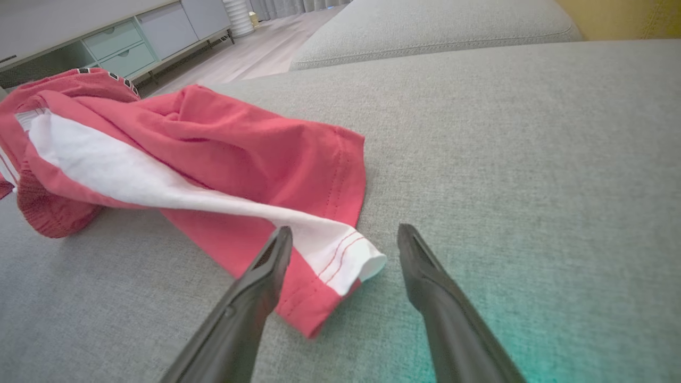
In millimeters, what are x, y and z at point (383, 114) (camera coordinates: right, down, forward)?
(32, -74, 197)

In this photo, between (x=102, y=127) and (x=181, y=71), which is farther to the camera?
(x=181, y=71)

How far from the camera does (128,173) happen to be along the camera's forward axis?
5.07 inches

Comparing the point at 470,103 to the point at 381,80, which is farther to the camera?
the point at 381,80

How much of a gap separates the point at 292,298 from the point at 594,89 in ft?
0.751

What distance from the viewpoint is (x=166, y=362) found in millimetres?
115

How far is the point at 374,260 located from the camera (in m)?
0.104

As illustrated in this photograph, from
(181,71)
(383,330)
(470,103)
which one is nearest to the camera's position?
(383,330)

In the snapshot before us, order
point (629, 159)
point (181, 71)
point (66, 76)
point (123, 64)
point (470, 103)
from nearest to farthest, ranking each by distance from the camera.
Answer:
1. point (629, 159)
2. point (470, 103)
3. point (66, 76)
4. point (123, 64)
5. point (181, 71)

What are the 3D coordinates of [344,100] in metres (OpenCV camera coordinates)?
(0.003, -0.098, 0.229)

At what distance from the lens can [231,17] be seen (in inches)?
108.23

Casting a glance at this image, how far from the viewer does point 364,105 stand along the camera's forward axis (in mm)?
215

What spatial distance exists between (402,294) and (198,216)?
112 millimetres

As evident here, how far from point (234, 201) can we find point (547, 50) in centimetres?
30.0

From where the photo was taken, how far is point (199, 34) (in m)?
2.344

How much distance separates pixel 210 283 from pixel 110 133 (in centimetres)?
10.5

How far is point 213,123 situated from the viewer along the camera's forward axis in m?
0.126

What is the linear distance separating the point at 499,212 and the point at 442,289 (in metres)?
0.066

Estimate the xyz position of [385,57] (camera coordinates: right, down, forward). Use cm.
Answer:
(8.3, -29.0, 48.4)

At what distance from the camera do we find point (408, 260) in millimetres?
89

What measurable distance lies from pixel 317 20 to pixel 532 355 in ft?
10.889

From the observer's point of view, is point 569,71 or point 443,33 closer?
point 569,71

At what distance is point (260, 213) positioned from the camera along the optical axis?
12.0cm
